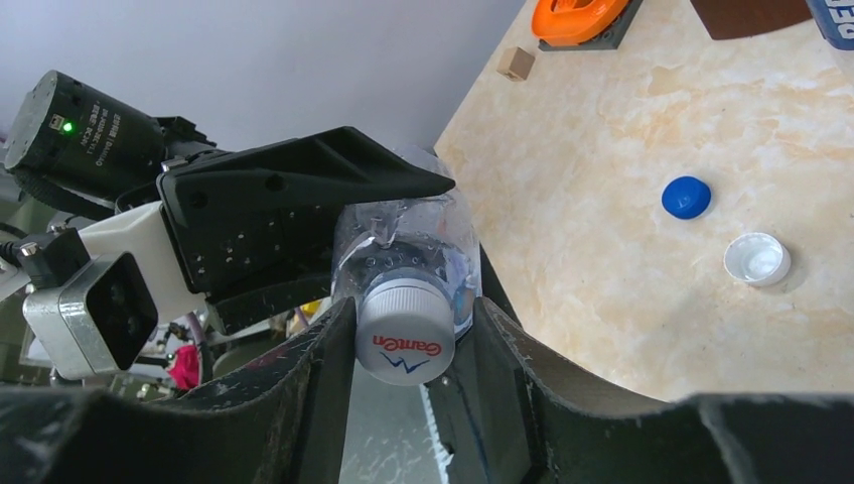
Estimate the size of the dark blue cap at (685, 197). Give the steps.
Real span ~ 3.0 cm
Opposite edges: (676, 216), (696, 178)
Apparent span = sqrt((696 - 676)**2 + (216 - 178)**2) = 43 px
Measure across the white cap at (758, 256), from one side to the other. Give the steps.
Real span ~ 3.1 cm
Opposite edges: (746, 282), (769, 235)
Apparent span = sqrt((769 - 746)**2 + (282 - 235)**2) = 52 px
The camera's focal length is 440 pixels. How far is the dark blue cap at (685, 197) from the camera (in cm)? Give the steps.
Distance from the camera = focal length * real span / apparent span = 440 * 3.0 / 43 = 30.7 cm
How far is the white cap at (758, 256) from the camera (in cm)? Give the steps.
Distance from the camera = focal length * real span / apparent span = 440 * 3.1 / 52 = 26.2 cm
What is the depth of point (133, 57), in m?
0.601
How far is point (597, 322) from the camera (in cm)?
35.5
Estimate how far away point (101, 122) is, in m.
0.224
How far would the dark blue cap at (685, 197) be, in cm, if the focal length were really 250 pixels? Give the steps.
Distance from the camera = focal length * real span / apparent span = 250 * 3.0 / 43 = 17.4 cm
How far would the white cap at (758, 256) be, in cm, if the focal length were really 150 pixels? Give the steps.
Distance from the camera = focal length * real span / apparent span = 150 * 3.1 / 52 = 8.9 cm
